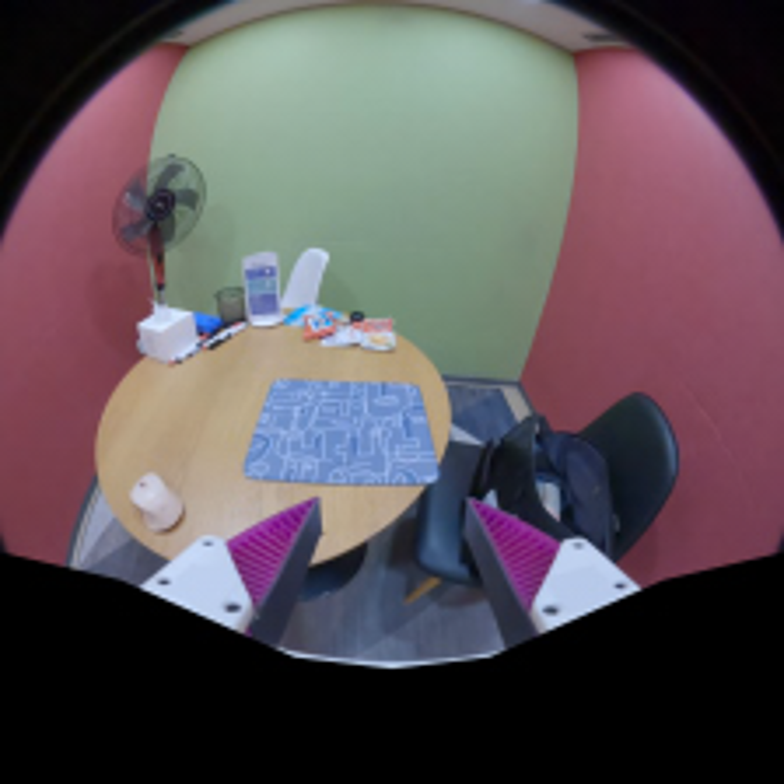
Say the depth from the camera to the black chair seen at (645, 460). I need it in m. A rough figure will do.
About 0.51 m
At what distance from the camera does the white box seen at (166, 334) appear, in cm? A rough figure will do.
About 58 cm
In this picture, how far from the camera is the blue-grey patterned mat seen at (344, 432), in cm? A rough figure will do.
About 51 cm
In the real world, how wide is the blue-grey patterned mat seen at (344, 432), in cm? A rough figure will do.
About 30 cm
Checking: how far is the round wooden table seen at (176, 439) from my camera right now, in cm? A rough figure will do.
About 44 cm
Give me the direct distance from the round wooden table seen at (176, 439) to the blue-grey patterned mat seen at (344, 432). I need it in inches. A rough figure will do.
About 12 in
